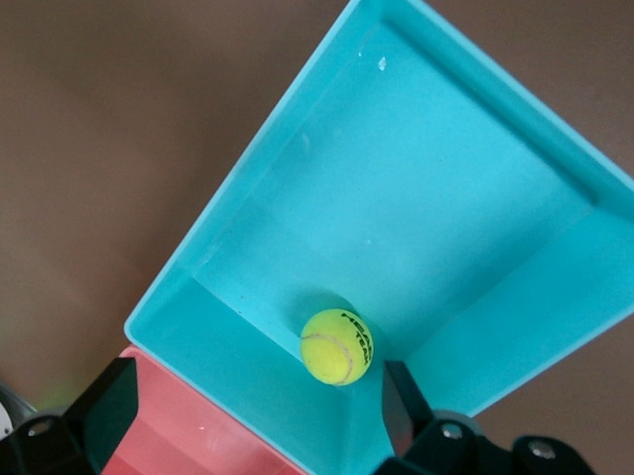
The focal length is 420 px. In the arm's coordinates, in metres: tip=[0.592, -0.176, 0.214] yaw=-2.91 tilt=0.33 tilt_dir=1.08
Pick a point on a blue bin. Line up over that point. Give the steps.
Blue bin: pixel (256, 206)
Spot straight below the gripper: (330, 201)
Error right in the image ≈ -0.066 m
Error up in the image ≈ -0.009 m
Image right, in the arm's axes = (cos(yaw), sin(yaw)) = (cos(-2.91), sin(-2.91)) = (-0.973, -0.230)
Image up, in the arm's axes = (-sin(yaw), cos(yaw)) = (0.230, -0.973)
Move = error right × image right + error up × image up = -0.066 × (-0.973, -0.230) + (-0.009) × (0.230, -0.973) = (0.062, 0.024) m
Goal = tip + move = (0.592, -0.176) + (0.062, 0.024) = (0.654, -0.152) m
Length of the move = √(0.062² + 0.024²) = 0.066 m
Lined up before the move (within 0.02 m)? 0.066 ≥ 0.02, so no
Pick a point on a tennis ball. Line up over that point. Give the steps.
Tennis ball: pixel (337, 348)
Spot straight below the gripper: (330, 201)
Error right in the image ≈ 0.016 m
Error up in the image ≈ -0.111 m
Image right, in the arm's axes = (cos(yaw), sin(yaw)) = (cos(-2.91), sin(-2.91)) = (-0.973, -0.230)
Image up, in the arm's axes = (-sin(yaw), cos(yaw)) = (0.230, -0.973)
Move = error right × image right + error up × image up = 0.016 × (-0.973, -0.230) + (-0.111) × (0.230, -0.973) = (-0.041, 0.104) m
Goal = tip + move = (0.592, -0.176) + (-0.041, 0.104) = (0.551, -0.072) m
Length of the move = √((-0.041)² + 0.104²) = 0.112 m
Lined up before the move (within 0.02 m)? 0.112 ≥ 0.02, so no
